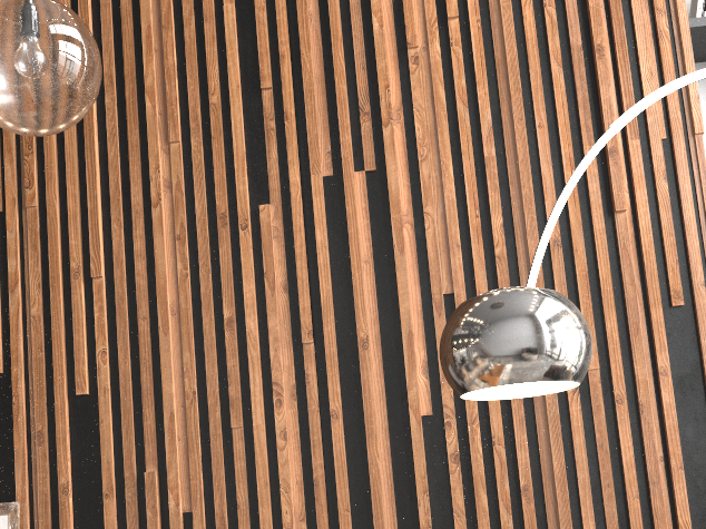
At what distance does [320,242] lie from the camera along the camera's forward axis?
150 inches

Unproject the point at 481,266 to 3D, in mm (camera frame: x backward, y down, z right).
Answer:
(-3730, 12, 489)

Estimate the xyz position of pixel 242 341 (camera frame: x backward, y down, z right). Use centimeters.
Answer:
(-376, 30, -43)

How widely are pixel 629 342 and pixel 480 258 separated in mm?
641

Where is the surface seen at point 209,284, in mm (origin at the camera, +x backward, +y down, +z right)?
(-3813, 82, -556)

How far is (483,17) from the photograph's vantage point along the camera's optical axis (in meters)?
4.02

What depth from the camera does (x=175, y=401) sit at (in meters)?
3.71

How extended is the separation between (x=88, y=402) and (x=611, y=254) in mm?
2086

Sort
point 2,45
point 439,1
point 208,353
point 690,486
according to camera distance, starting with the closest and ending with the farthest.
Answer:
point 2,45, point 690,486, point 208,353, point 439,1

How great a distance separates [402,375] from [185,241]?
1003 mm

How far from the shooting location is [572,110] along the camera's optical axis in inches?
153

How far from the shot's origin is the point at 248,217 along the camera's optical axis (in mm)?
3854

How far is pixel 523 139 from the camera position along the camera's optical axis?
3841 millimetres

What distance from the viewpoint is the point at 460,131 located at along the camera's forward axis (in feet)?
12.7

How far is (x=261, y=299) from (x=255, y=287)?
50 mm

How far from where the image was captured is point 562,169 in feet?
12.6

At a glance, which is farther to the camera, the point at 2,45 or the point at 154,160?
the point at 154,160

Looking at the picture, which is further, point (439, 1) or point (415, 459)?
point (439, 1)

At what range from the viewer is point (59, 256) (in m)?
3.88

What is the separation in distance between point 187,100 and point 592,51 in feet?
5.30

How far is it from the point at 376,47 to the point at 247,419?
155cm

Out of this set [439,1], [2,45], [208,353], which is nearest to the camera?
[2,45]

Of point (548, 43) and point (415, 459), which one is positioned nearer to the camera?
point (415, 459)
